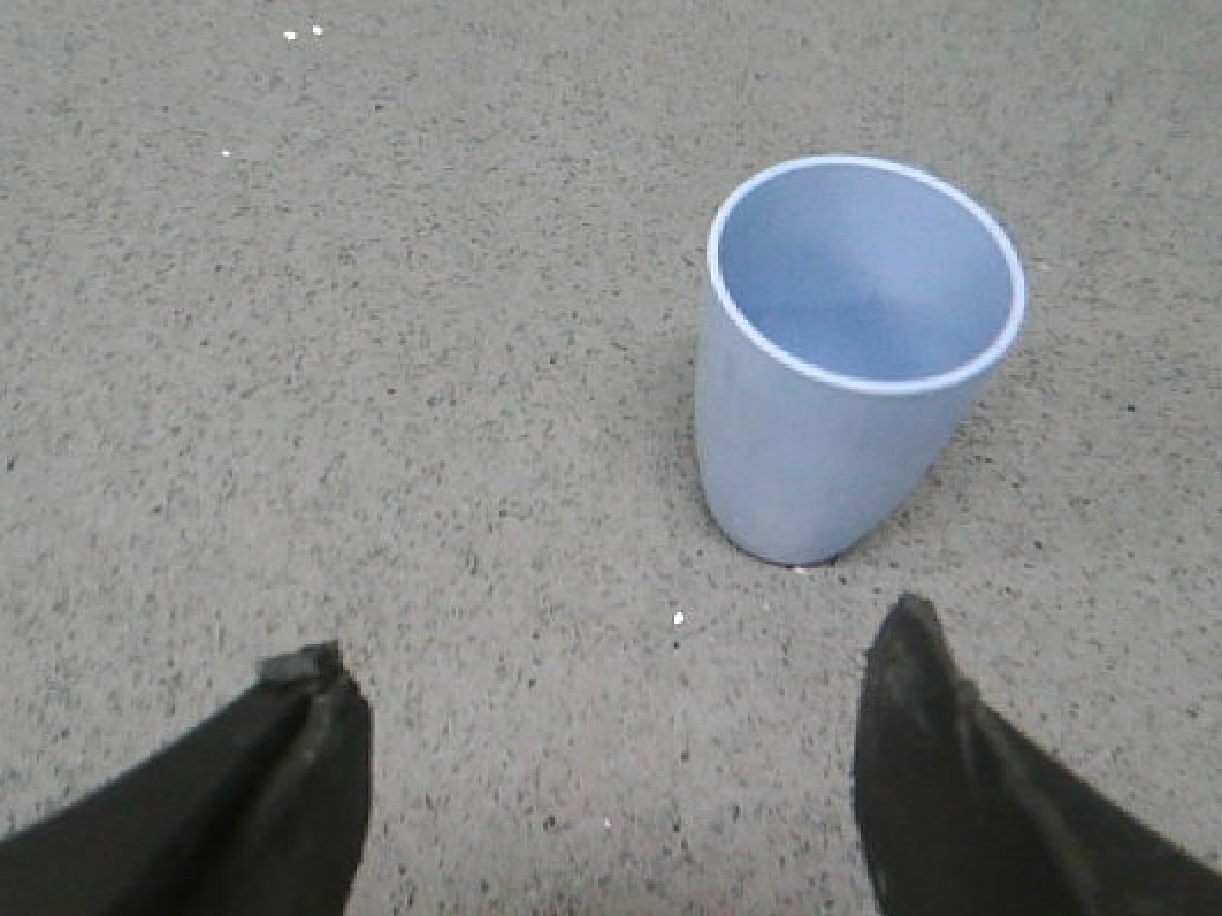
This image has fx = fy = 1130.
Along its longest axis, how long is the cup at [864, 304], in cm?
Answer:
Around 11.2cm
